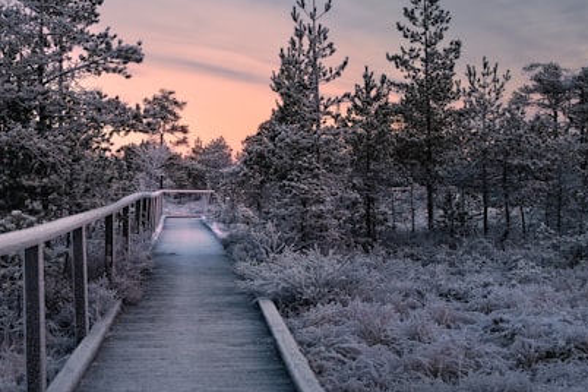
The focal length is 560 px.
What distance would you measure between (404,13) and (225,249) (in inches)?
526

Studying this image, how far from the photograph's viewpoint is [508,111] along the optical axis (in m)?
20.4

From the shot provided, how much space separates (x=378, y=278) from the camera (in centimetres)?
870

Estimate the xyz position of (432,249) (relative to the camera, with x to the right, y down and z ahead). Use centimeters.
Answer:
(404, 166, 1902)

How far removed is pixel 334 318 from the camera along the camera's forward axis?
650cm

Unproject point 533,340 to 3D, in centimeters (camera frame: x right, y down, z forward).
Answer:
(216, 136, 597)

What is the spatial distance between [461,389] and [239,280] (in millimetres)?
5197

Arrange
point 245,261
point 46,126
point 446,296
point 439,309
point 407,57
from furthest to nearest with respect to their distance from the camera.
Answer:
point 407,57 → point 46,126 → point 245,261 → point 446,296 → point 439,309

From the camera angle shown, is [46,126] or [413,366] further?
[46,126]

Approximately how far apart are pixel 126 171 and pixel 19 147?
3919 mm

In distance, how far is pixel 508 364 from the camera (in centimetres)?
535

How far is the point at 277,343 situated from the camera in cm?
574

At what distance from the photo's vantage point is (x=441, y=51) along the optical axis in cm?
2192

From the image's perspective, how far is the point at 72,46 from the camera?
14302 mm

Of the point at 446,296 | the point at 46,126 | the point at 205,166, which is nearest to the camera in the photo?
the point at 446,296

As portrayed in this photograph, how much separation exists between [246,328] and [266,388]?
183 cm

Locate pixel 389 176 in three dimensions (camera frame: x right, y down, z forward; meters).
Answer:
(3.03, -0.69, 20.60)

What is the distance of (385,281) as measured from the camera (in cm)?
877

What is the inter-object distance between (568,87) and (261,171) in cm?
2212

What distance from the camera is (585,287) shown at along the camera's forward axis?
33.0 feet

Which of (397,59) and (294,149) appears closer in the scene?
(294,149)

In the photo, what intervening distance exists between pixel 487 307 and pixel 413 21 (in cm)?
1664

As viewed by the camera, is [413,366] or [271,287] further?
[271,287]
